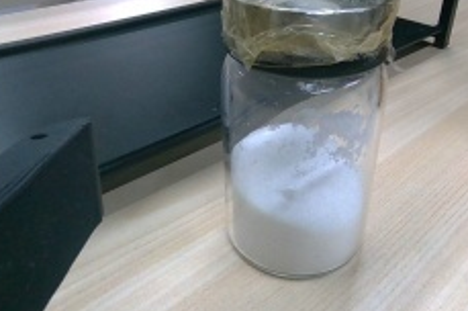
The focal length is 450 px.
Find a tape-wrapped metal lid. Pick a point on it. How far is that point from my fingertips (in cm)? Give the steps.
Where the fingertips would meet: at (309, 127), depth ≈ 11.4 cm
Tape-wrapped metal lid: at (305, 19), depth ≈ 13.8 cm
Forward = object depth - fingertip depth = 13.8 - 11.4 = 2.4 cm
Right of the fingertips ≈ 0.1 cm
Down from the fingertips ≈ -3.2 cm
Total distance = sqrt(forward^2 + right^2 + down^2) = sqrt(2.4^2 + 0.1^2 + (-3.2)^2) = 4.0 cm
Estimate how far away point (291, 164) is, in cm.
15.9
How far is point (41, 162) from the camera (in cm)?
7.1
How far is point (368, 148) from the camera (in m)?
0.17
